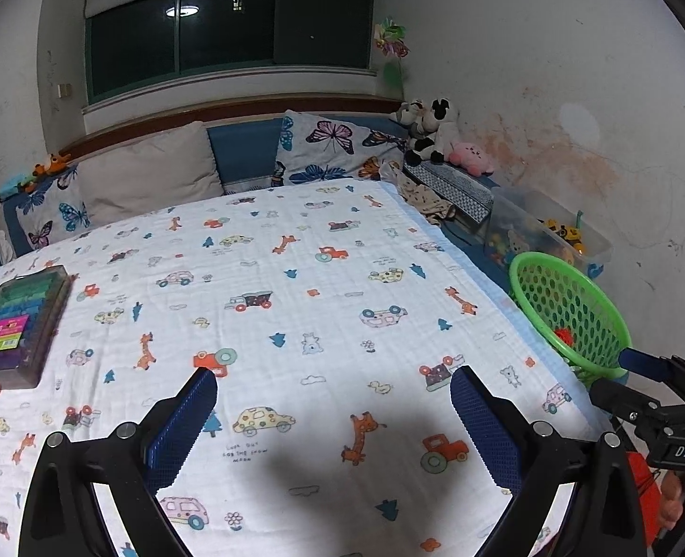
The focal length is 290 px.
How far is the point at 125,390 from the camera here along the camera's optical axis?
8.38 inches

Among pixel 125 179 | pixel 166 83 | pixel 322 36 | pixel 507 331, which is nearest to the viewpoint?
pixel 507 331

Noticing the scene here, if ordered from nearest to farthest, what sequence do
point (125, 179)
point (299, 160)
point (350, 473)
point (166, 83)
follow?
point (350, 473) → point (125, 179) → point (299, 160) → point (166, 83)

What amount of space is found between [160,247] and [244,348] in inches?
10.30

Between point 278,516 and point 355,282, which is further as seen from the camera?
point 355,282

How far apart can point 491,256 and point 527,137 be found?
0.56m

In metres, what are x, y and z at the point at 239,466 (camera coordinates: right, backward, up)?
(-0.079, -0.181, -0.145)

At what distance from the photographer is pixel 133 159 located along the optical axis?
0.84m

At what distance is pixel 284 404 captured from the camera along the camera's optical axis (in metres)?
0.23

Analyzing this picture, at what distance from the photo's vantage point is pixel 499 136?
105.7 cm

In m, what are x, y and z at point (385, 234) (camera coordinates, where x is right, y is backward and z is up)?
(0.069, -0.459, 0.069)

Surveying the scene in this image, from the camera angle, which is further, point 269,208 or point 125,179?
point 125,179

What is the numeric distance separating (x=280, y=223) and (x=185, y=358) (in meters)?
0.28

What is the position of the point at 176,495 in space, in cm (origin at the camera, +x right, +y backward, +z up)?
(-12.7, -14.9, -16.7)

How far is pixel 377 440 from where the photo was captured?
0.687 feet

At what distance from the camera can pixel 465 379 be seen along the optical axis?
9.7 centimetres

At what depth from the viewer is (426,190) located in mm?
1165

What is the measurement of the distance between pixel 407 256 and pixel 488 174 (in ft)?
3.45

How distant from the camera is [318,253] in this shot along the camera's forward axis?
40.5cm

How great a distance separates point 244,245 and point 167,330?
0.18 m

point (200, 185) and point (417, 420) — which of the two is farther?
point (200, 185)

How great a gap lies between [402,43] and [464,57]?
336 millimetres

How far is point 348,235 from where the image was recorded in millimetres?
446
